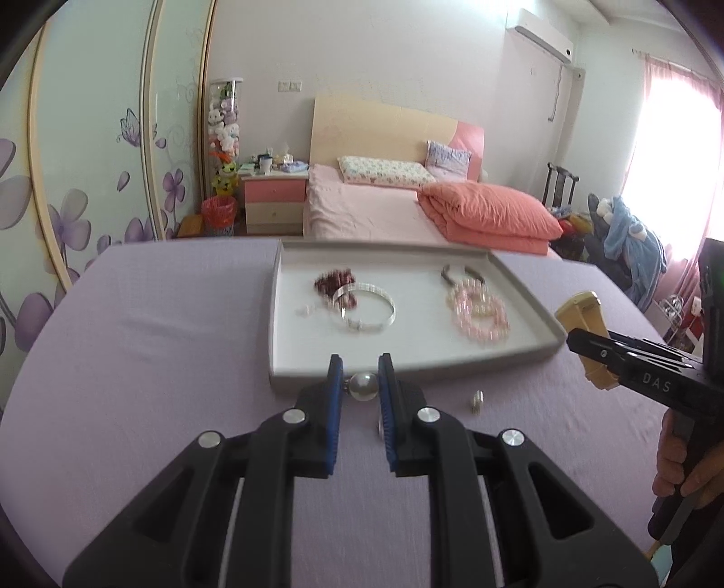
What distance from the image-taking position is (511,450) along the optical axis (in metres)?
0.054

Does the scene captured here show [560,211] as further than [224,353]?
Yes

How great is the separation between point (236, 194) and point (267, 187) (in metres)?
0.292

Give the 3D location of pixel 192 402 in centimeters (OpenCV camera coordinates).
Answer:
(-13.8, 8.8, 18.5)

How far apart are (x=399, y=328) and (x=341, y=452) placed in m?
0.148

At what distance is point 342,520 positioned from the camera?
0.137 meters

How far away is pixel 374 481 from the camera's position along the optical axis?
163 mm

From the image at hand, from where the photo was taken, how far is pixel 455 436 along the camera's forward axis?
0.062 meters

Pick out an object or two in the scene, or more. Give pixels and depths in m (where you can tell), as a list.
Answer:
- dark metal bangle (462, 274)
- dark red bead bracelet (335, 281)
- nightstand (274, 199): 1.794 m
- small silver ring (478, 400)
- grey tray (453, 369): 0.226 m
- silver bangle (364, 308)

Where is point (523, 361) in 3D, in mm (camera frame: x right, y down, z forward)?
(173, 70, 255)

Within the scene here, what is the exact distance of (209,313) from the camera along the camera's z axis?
0.880 feet

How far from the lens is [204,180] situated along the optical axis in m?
1.806

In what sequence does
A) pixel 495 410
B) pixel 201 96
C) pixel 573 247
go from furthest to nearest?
1. pixel 573 247
2. pixel 201 96
3. pixel 495 410

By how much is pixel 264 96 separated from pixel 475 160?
6.001ft

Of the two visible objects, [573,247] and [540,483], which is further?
[573,247]

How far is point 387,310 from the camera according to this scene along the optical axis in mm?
310

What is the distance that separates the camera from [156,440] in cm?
14.9

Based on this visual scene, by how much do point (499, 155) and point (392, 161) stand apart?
1178 millimetres
